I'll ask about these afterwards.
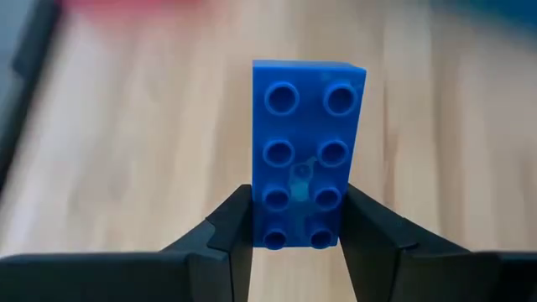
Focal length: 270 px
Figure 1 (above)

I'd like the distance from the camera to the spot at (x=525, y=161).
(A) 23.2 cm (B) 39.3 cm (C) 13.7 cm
A
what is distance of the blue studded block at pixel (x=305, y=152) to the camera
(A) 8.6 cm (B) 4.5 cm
A
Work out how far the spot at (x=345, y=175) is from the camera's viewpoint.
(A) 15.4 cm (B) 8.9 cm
B
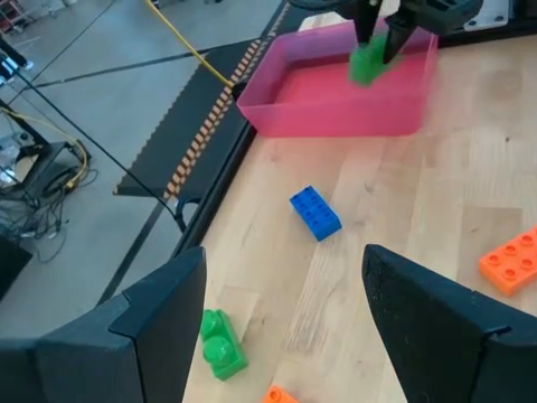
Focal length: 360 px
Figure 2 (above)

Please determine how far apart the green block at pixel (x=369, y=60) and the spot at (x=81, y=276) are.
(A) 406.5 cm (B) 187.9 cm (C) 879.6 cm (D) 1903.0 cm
B
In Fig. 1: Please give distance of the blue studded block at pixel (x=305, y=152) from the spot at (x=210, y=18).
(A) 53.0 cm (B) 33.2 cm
B
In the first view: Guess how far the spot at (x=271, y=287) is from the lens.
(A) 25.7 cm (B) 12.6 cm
A
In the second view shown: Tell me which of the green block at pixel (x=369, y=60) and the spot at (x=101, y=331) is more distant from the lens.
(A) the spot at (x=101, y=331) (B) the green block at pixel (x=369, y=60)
B
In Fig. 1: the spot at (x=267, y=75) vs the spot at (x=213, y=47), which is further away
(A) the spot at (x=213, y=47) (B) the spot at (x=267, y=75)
A
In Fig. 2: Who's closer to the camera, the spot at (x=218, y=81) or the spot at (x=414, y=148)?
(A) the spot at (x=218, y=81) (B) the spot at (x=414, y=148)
B
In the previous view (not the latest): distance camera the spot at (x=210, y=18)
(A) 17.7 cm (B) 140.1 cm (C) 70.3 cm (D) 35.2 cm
D
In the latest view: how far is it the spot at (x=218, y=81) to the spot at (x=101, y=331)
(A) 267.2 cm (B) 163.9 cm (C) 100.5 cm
A
